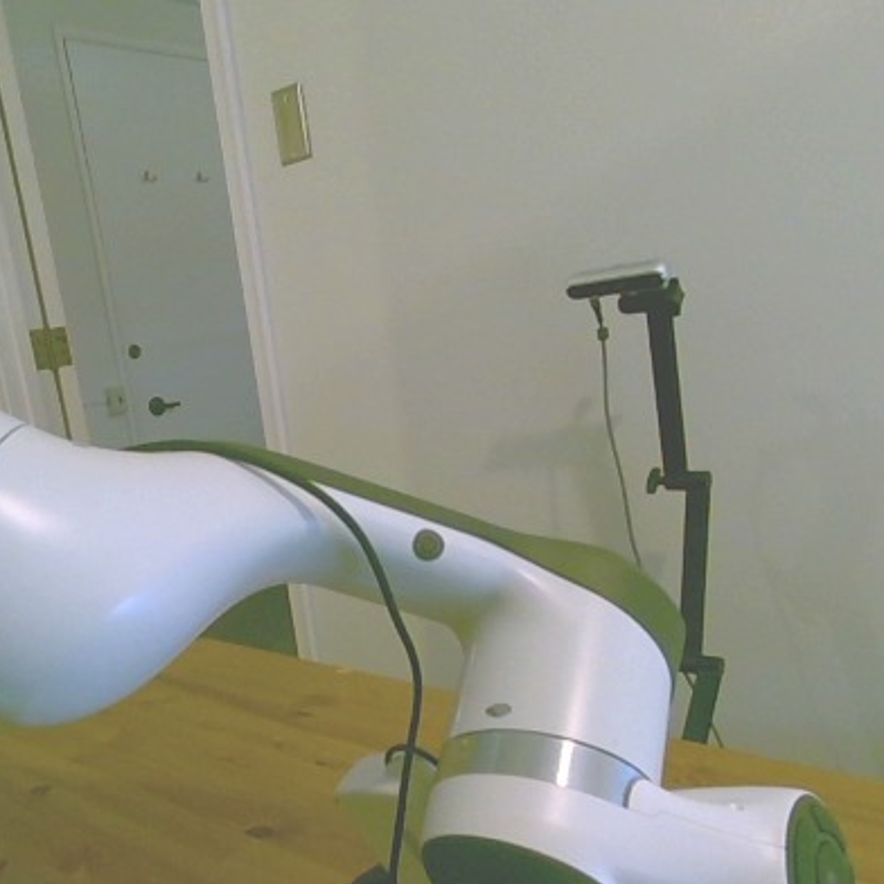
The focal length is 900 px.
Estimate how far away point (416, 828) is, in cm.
50.0
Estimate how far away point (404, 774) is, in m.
0.496
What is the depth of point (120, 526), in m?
0.317
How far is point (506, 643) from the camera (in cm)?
39.6
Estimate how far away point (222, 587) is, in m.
0.347
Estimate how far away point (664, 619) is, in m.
0.403
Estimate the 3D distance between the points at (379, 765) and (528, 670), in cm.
16.7
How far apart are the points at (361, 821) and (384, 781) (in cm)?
4.3
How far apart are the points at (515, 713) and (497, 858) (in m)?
0.059
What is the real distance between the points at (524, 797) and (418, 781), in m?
0.147
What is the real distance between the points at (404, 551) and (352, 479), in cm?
3.9
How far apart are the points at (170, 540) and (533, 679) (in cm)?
16.3
